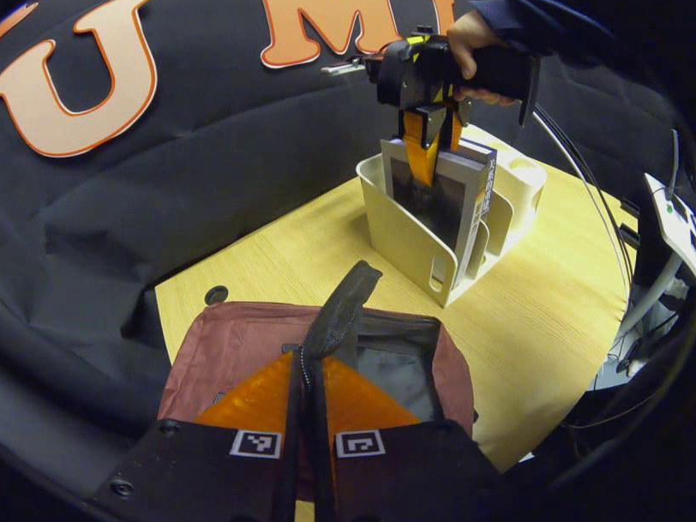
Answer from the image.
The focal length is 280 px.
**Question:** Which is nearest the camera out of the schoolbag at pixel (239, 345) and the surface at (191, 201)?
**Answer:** The schoolbag at pixel (239, 345) is closer to the camera.

